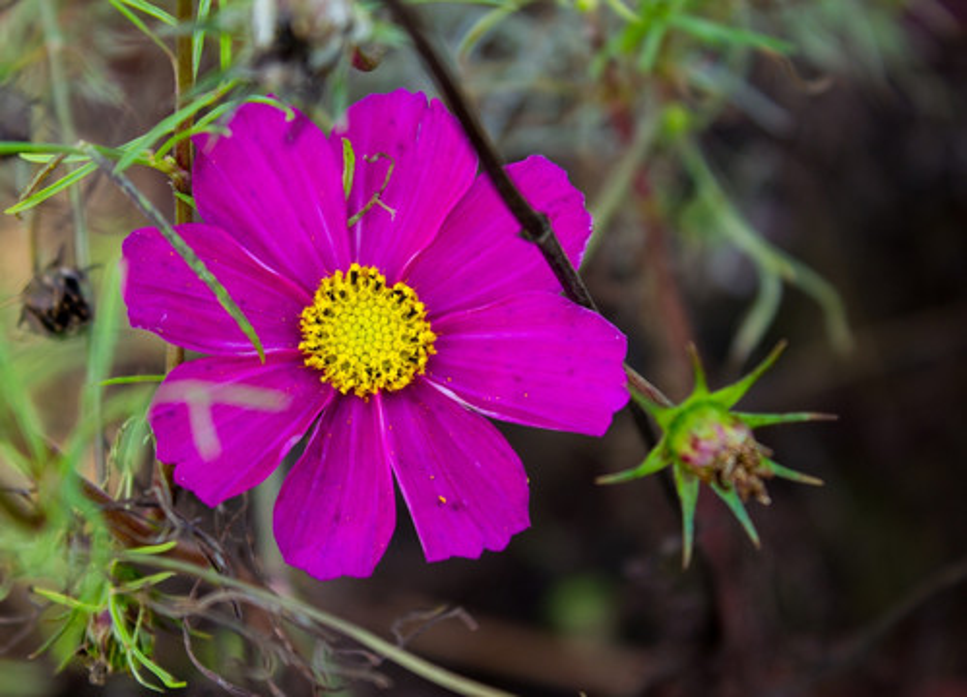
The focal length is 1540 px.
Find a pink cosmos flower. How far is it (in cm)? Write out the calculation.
Location: (369, 332)
Edges: (198, 138), (528, 521)
Apparent span = sqrt((528 - 198)**2 + (521 - 138)**2) = 506 px
Real span ~ 6.4 cm
Depth = focal length * real span / apparent span = 1540 * 6.4 / 506 = 19.5 cm
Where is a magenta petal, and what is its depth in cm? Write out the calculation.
Location: (533, 363)
Edges: (436, 343), (624, 380)
Apparent span = sqrt((624 - 436)**2 + (380 - 343)**2) = 192 px
Real span ~ 2.4 cm
Depth = focal length * real span / apparent span = 1540 * 2.4 / 192 = 19.2 cm
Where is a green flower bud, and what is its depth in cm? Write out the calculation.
Location: (716, 450)
Edges: (601, 483), (812, 413)
Apparent span = sqrt((812 - 601)**2 + (483 - 413)**2) = 222 px
Real span ~ 2.7 cm
Depth = focal length * real span / apparent span = 1540 * 2.7 / 222 = 18.7 cm
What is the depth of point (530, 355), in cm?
19.3
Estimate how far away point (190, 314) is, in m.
0.186
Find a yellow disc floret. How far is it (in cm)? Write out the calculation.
Location: (365, 333)
Edges: (312, 303), (425, 366)
Apparent span = sqrt((425 - 312)**2 + (366 - 303)**2) = 129 px
Real span ~ 1.7 cm
Depth = focal length * real span / apparent span = 1540 * 1.7 / 129 = 20.3 cm
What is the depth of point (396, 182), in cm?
19.5
